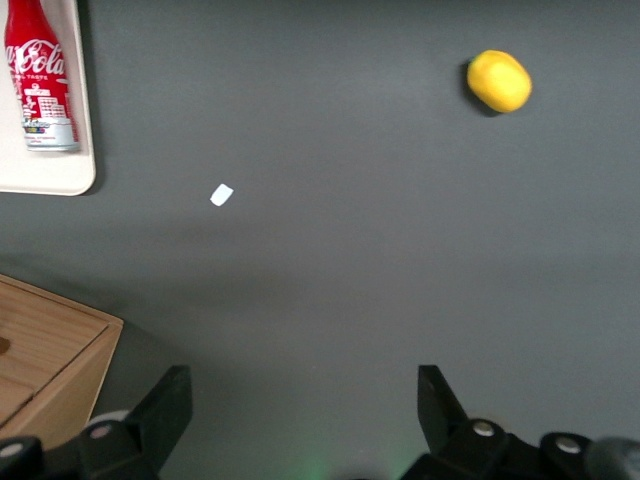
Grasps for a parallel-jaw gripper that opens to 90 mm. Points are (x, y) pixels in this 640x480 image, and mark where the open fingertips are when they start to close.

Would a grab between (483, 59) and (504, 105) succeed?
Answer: No

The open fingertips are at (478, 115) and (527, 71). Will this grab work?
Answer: Yes

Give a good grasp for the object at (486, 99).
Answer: [[473, 107], [516, 56]]

